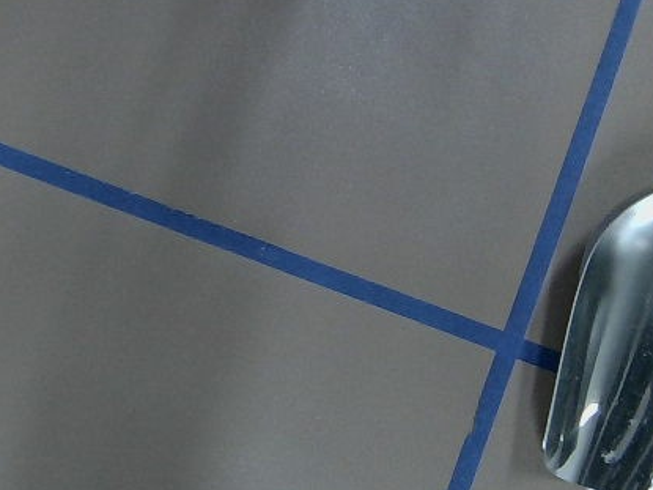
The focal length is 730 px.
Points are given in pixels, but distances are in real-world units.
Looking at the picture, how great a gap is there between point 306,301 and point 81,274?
10.4 cm

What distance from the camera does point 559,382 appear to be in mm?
333

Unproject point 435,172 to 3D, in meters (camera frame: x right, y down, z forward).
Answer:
(0.051, -0.034, 0.345)

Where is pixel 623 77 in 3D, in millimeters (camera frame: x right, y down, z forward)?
(141, -79, 354)

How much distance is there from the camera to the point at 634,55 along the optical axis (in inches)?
13.98

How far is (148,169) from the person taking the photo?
0.332 metres

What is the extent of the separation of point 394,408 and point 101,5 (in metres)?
0.232

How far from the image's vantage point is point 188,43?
336mm

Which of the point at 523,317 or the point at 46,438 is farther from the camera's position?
the point at 523,317

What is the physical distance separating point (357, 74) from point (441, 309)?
0.117 m

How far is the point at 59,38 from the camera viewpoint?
330 mm

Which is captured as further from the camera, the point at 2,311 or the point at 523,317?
the point at 523,317

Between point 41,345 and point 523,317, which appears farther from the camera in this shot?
point 523,317

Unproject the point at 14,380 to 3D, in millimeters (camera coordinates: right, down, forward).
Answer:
(-142, 62, 324)

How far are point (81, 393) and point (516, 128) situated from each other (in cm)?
23.7

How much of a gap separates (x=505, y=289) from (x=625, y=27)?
138 mm

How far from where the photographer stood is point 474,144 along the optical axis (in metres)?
0.347

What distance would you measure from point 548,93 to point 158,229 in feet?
0.638

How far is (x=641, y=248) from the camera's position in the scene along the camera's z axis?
31.7cm

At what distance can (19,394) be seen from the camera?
1.064 ft

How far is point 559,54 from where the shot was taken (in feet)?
1.155
